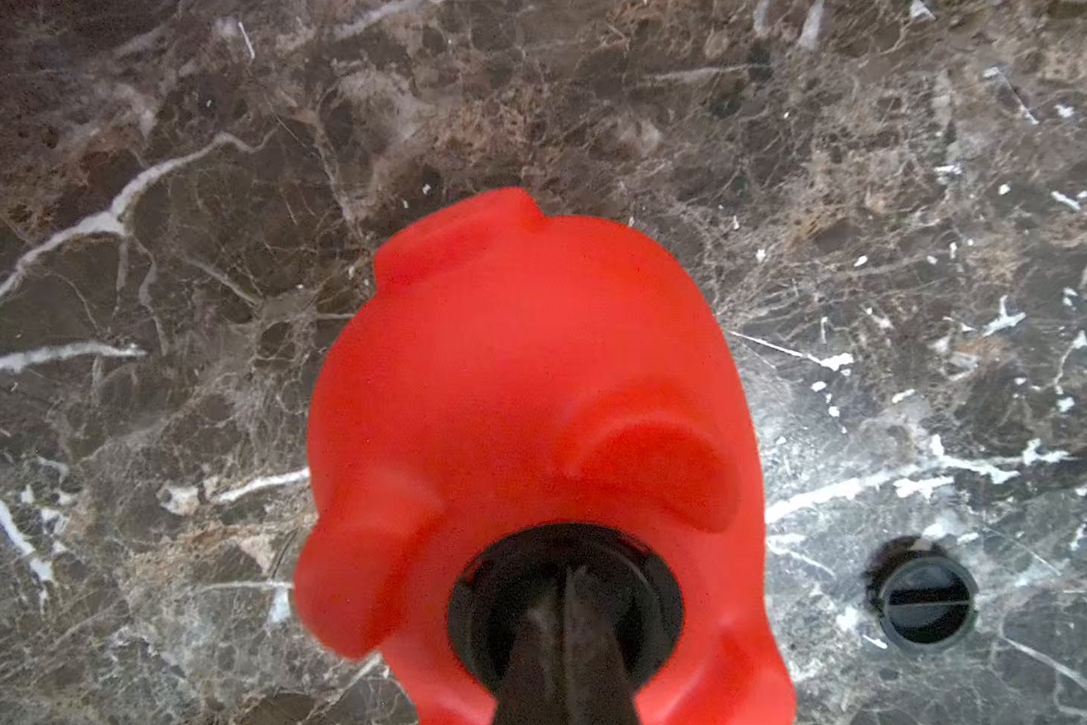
the loose black plug near <923, 595> span across: 3.5 centimetres
larger camera distance the loose black plug near <923, 595> or the red piggy bank near <532, 412>: The loose black plug
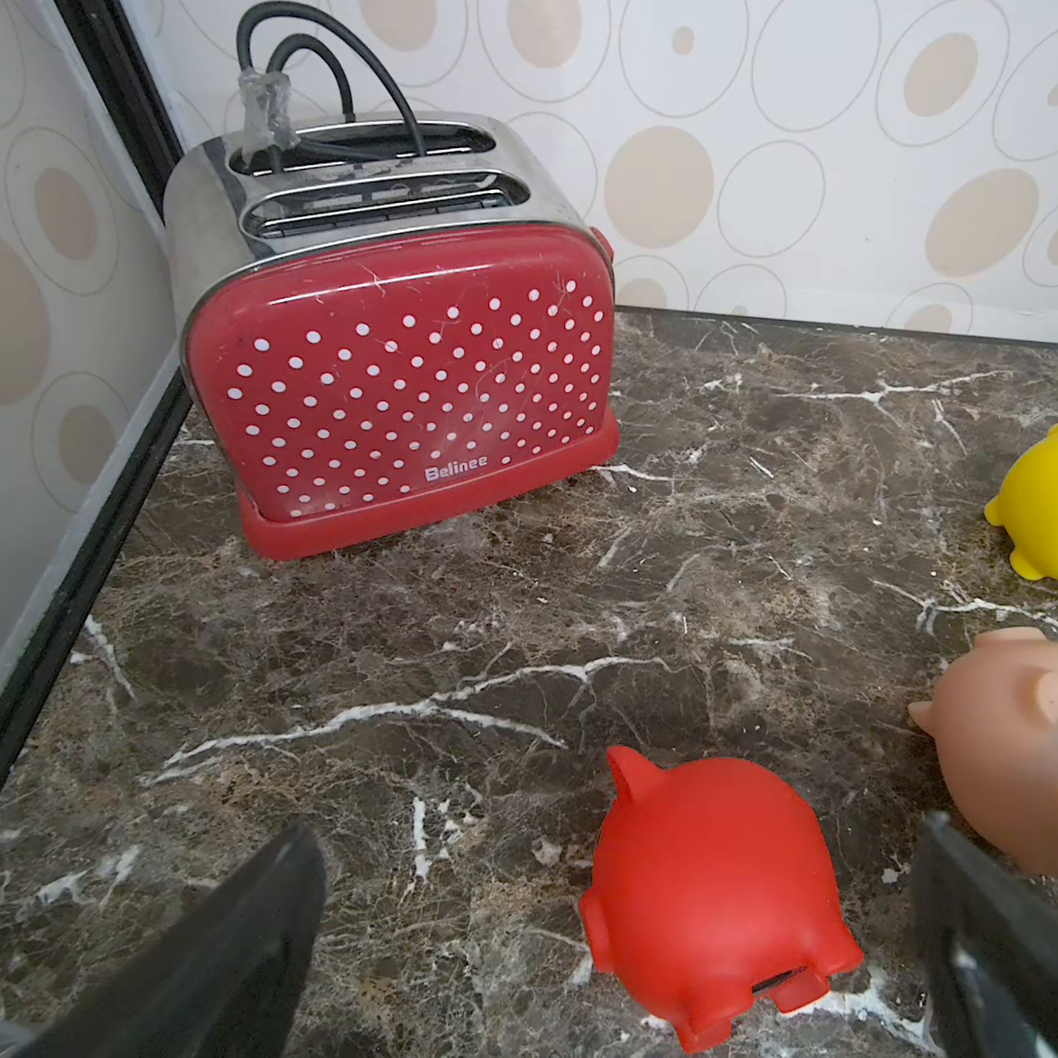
the red pig near <711, 880> span across: 11.5 centimetres
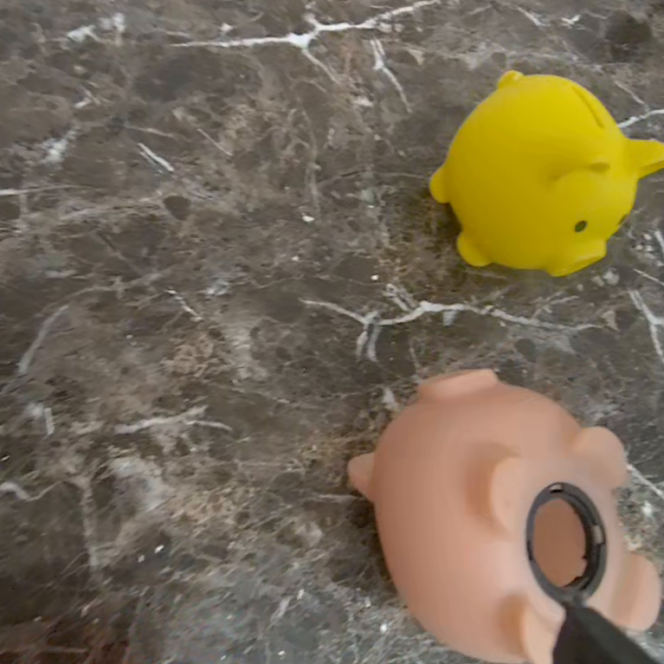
the yellow piggy bank near <537, 180> span across: 11.1 centimetres
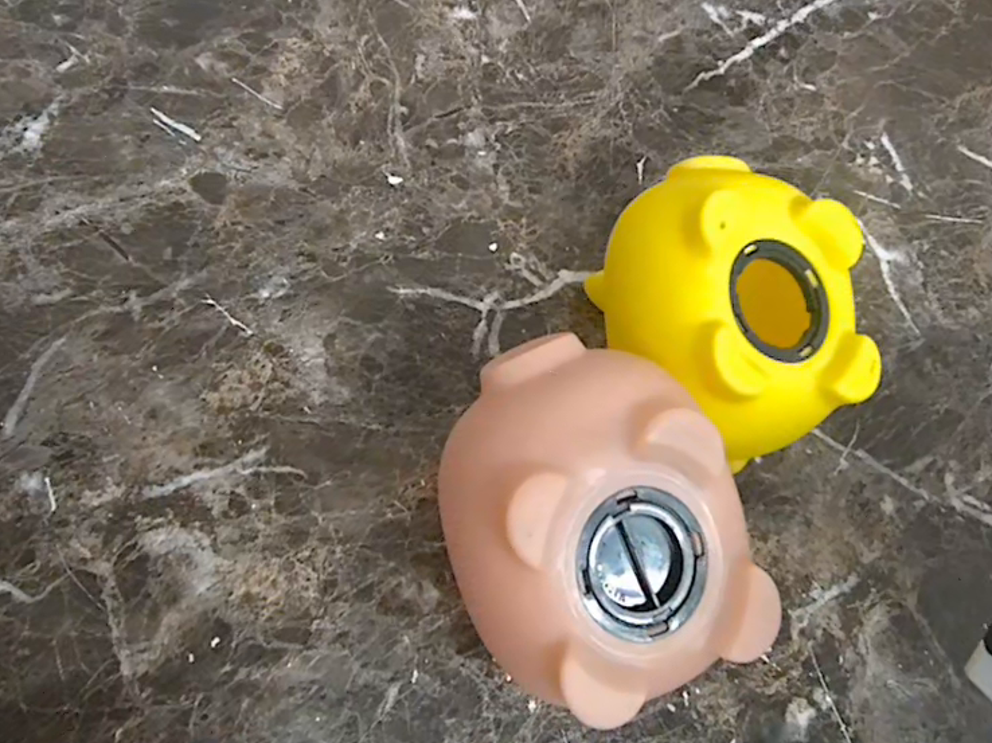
the peach-pink plastic piggy bank near <605, 538> span across: 9.5 centimetres
